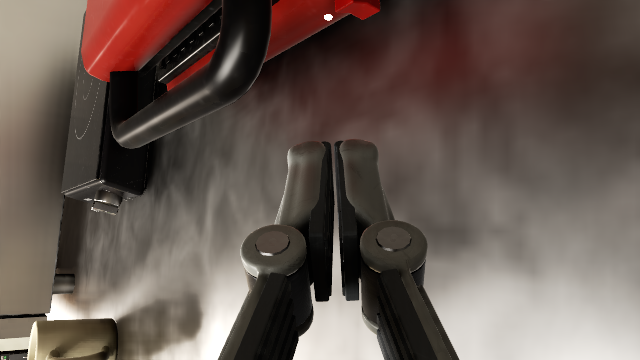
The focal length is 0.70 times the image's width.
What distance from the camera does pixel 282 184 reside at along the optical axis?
1.065 feet

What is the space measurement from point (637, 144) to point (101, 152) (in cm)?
54.1

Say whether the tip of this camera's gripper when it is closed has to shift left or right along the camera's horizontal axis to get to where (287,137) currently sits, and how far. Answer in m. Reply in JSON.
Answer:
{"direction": "left", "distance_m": 0.028}

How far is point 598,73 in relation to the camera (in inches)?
6.40

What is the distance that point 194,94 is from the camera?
0.726ft

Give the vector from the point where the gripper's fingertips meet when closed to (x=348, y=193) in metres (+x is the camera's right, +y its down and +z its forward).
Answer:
(0.003, -0.002, -0.020)

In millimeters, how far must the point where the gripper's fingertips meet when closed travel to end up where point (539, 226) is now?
89

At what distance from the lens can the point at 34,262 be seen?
0.84 metres

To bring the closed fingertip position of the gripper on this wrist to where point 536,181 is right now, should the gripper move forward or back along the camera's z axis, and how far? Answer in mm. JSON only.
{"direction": "forward", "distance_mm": 40}

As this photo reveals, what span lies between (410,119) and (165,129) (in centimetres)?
14.9

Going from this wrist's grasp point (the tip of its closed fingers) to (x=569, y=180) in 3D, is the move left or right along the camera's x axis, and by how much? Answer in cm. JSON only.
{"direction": "right", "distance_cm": 8.7}

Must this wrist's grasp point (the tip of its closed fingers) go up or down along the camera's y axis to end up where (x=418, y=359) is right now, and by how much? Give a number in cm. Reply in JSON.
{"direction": "down", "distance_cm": 2.5}

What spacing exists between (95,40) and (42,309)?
27.95 inches

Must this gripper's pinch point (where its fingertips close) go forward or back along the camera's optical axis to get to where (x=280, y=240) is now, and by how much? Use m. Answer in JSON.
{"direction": "back", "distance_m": 0.034}

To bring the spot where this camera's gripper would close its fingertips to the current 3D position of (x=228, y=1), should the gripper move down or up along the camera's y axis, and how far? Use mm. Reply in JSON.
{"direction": "up", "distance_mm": 81}

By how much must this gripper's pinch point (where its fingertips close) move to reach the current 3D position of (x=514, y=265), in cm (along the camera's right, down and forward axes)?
(7.3, 2.8, 4.3)

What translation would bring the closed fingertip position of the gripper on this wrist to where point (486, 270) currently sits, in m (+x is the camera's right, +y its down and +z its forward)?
(0.065, 0.032, 0.052)

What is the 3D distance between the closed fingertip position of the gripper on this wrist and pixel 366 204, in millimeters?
25

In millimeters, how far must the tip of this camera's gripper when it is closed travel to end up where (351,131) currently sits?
139

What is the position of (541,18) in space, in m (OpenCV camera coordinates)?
(0.090, -0.065, 0.183)
